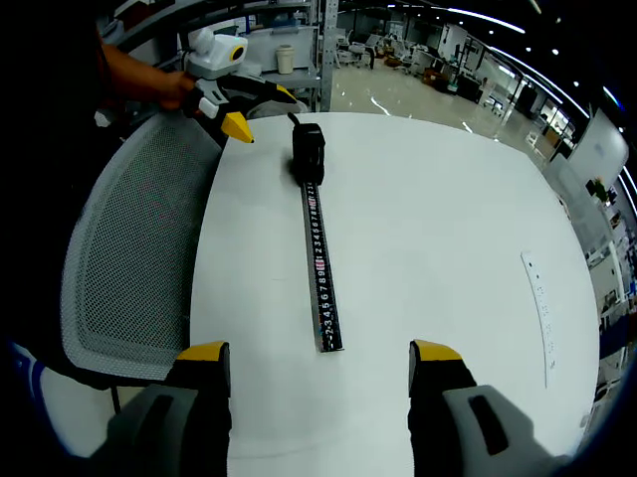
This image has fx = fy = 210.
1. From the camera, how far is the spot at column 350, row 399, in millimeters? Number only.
185
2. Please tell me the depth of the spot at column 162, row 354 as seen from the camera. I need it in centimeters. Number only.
17.4
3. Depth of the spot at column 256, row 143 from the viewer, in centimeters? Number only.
38.8
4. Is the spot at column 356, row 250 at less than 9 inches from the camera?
No.
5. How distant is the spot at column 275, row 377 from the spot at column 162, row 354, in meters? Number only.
0.143
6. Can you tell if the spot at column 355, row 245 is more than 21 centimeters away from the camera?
Yes.
